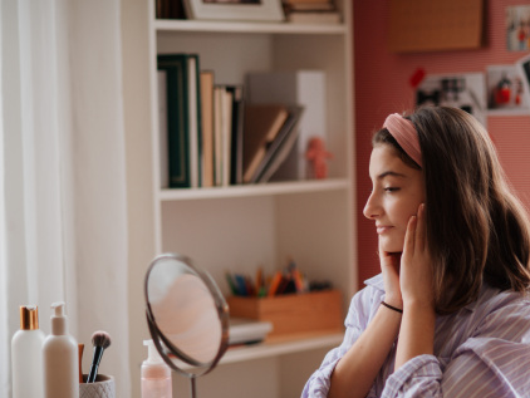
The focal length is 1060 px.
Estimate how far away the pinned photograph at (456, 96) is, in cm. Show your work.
Opposite edges: (415, 99), (486, 99)
True span ≈ 20.2 cm
Apparent span = 486 − 415 = 71 px
Distance = focal length × true span / apparent span = 1060 × 20.2 / 71 = 301.6 cm
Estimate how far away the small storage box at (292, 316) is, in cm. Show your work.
Opposite edges: (230, 316), (343, 308)
True span ≈ 33.0 cm
Apparent span = √((343 − 230)² + (316 − 308)²) = 113 px
Distance = focal length × true span / apparent span = 1060 × 33.0 / 113 = 309.6 cm
